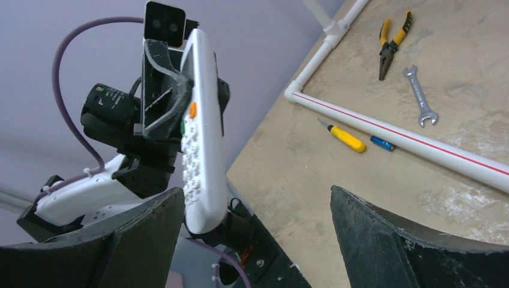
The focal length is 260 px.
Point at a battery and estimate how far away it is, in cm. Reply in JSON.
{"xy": [380, 142], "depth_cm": 39.6}
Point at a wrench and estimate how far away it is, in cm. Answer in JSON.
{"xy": [428, 114], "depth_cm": 36.5}
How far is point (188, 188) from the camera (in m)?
0.17
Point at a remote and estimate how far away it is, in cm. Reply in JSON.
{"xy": [204, 174], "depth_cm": 15.5}
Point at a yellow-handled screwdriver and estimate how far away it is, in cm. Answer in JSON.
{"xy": [356, 144], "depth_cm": 42.5}
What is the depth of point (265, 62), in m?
0.75
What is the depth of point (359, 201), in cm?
11.3
